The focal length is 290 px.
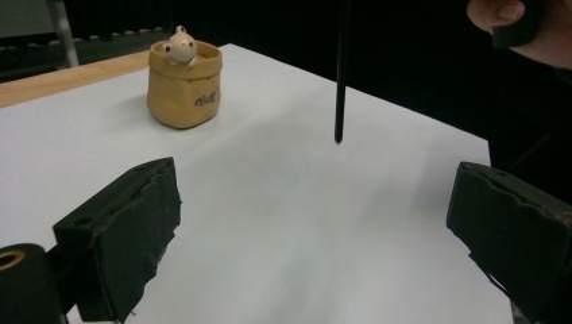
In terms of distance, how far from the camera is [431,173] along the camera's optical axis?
364 millimetres

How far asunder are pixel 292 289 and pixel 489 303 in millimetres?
160

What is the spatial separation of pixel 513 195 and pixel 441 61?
0.532 meters

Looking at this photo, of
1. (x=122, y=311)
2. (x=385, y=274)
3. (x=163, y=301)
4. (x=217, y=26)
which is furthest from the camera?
(x=217, y=26)

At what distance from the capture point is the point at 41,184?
0.237 meters

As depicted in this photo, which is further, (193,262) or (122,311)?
(193,262)

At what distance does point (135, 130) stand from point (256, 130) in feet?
0.446

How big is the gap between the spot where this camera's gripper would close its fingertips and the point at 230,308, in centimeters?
12.5

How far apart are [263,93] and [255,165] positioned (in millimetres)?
174

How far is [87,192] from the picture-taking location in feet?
0.785

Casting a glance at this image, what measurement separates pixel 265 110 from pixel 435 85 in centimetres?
32.7

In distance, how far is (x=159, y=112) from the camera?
1.051ft

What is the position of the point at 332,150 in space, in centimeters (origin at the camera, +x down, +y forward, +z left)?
(-1.5, 36.1, -5.7)

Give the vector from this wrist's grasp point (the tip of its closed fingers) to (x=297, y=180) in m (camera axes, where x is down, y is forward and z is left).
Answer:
(0.011, 0.190, -0.002)

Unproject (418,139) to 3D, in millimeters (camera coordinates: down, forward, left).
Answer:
(-33, 428, -195)

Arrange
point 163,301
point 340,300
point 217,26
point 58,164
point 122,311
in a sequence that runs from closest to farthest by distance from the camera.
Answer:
point 122,311 → point 163,301 → point 340,300 → point 58,164 → point 217,26

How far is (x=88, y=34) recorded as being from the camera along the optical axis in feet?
6.624

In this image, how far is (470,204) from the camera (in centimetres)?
7.2

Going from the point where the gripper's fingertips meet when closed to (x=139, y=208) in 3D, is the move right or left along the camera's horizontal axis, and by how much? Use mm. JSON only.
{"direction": "left", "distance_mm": 45}

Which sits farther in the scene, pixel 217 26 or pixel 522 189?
pixel 217 26

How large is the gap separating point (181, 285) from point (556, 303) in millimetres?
193

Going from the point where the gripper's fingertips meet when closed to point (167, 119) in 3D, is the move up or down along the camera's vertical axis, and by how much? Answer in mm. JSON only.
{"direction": "up", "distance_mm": 55}

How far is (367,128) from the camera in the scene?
0.423 metres

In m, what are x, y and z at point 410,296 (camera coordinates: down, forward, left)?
(0.102, 0.222, -0.095)

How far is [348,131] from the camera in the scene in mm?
404

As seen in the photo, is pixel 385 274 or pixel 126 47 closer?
pixel 385 274

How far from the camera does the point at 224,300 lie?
0.193 metres
